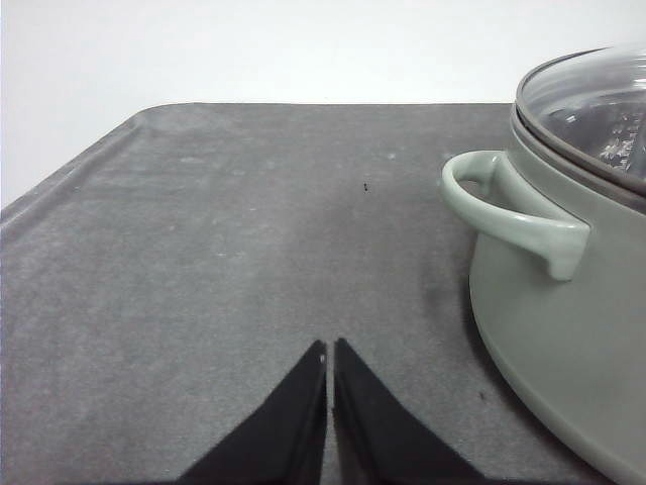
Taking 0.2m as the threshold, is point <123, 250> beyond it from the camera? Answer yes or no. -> yes
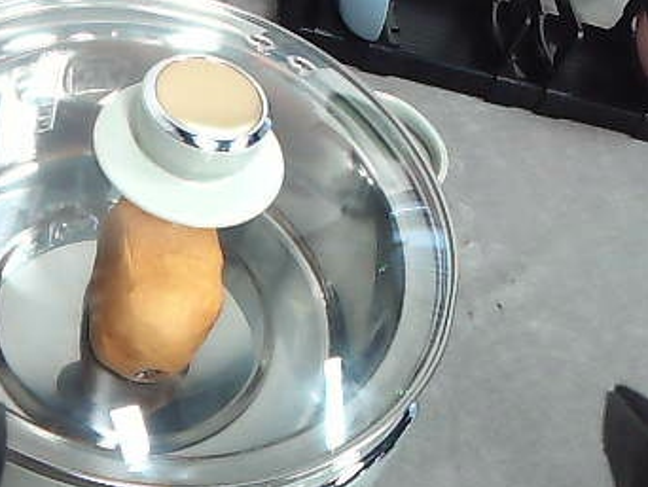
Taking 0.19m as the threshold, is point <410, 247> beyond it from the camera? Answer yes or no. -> yes
